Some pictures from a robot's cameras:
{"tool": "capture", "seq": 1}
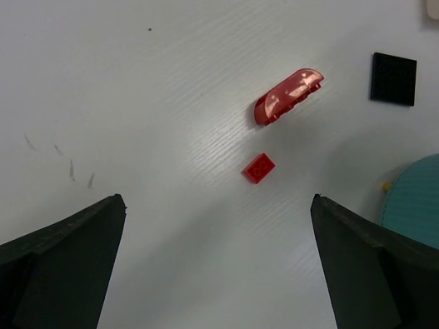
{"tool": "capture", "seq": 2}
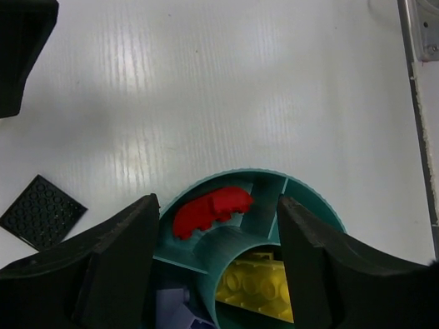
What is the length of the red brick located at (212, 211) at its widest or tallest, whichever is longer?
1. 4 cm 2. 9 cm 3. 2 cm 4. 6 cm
4
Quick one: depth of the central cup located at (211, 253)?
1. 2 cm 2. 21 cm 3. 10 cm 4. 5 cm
2
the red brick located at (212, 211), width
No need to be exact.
2 cm
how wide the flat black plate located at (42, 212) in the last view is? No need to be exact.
5 cm
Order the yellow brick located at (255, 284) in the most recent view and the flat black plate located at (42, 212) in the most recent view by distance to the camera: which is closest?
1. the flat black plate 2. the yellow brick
2
